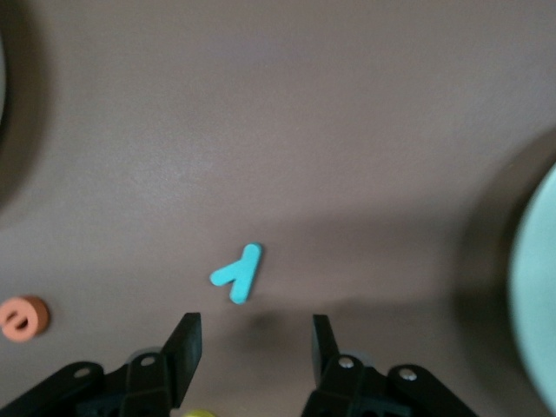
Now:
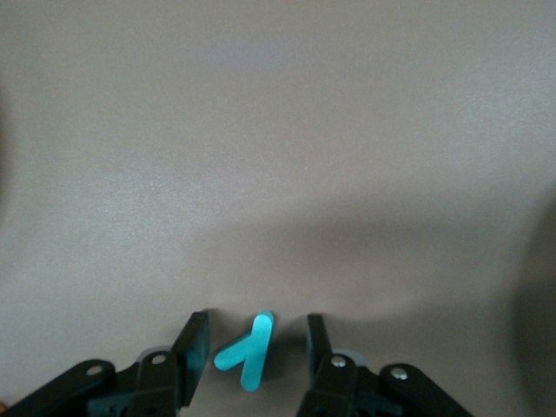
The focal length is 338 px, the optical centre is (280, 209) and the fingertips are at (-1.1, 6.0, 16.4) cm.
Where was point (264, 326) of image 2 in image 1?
[253, 253]
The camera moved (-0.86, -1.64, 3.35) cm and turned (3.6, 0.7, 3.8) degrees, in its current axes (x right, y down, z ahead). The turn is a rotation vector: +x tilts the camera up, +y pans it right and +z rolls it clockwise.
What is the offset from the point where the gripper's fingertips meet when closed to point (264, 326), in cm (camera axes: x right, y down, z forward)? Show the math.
In image 1: (253, 253)
Lens distortion: small
Without the rotation = (253, 253) rotated by (-3.6, -0.7, -3.8) degrees = (252, 277)
Parallax in y = 277 - 326 = -49 px
Pixels from centre = 277 - 209 = 68 px
Depth = (focal length × move down - pixels from centre × move ahead) / parallax = (338 × (-1.64) - 68 × 3.35) / (-49) = (-554.32 - 227.8) / (-49) = -782.12 / (-49) = 16.0 cm
Right of the camera = (x - centre x) × depth / focal length = (264 - 280) × 16.0 / 338 = -0.8 cm
Down from the camera = (y - centre y) × depth / focal length = (326 - 209) × 16.0 / 338 = 5.5 cm
From the fingertips = (right, down, depth) - fingertips = (-0.8, 5.5, 16.0) - (-1.1, 6.0, 16.4) = (0.3, -0.5, -0.4) cm
Between the fingers? yes
